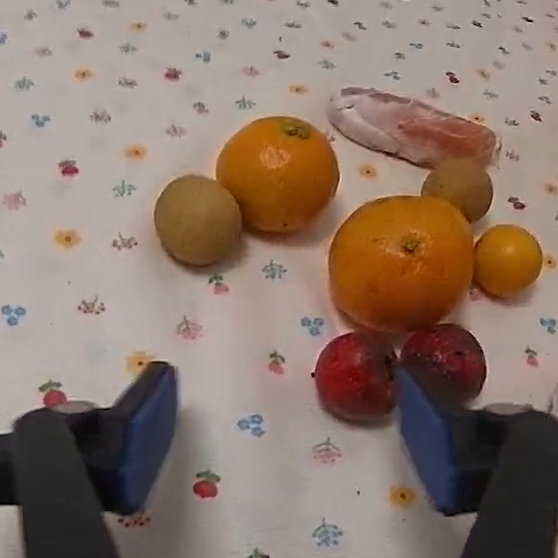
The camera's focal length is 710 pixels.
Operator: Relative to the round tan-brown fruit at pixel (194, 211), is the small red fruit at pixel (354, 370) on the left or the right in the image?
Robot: right
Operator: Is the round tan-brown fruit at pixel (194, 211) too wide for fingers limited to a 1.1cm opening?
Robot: yes
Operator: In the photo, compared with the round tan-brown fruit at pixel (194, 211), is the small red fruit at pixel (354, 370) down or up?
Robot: down
